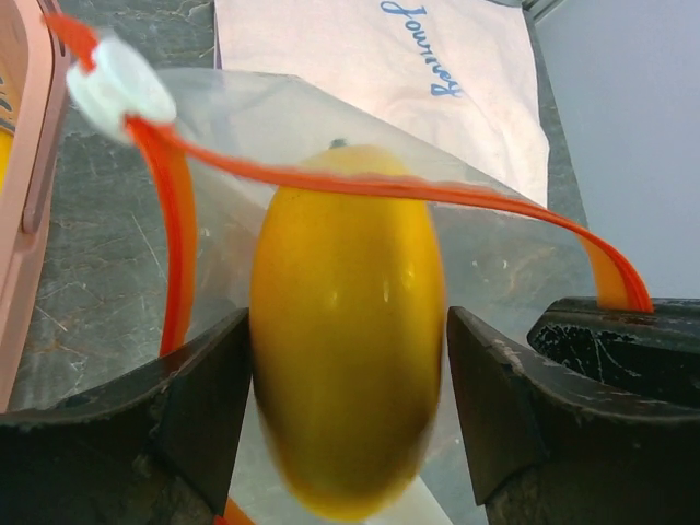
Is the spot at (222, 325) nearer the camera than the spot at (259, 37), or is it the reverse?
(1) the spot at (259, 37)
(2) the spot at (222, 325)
(2) the spot at (222, 325)
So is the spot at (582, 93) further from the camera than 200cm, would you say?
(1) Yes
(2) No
(2) No
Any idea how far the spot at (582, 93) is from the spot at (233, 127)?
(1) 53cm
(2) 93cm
(1) 53cm
